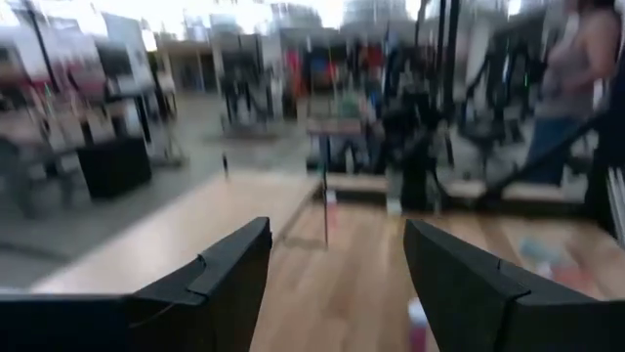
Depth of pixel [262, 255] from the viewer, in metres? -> Depth: 0.090 m.
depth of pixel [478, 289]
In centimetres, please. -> Depth: 6.9 cm.
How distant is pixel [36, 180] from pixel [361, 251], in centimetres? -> Roughly 374.4 cm in a straight line.
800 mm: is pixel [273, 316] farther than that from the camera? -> nope
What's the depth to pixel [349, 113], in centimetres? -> Pixel [349, 113] sits about 196.1 cm away.
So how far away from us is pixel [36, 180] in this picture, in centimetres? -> Pixel [36, 180] sits about 306.4 cm away.
